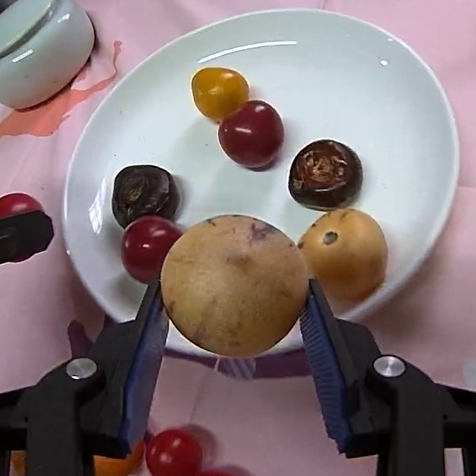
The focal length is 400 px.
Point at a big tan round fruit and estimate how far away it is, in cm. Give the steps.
Position in the image: (233, 277)
Opposite edges: (170, 249), (296, 319)
Span in the image = √((296 − 170)² + (319 − 249)²) = 144 px
Actual span ≈ 4.0 cm
Distance = focal length × actual span / span in the image = 400 × 4.0 / 144 = 11.1 cm
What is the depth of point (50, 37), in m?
0.35
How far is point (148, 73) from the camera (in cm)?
31.3
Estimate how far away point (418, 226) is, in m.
0.19
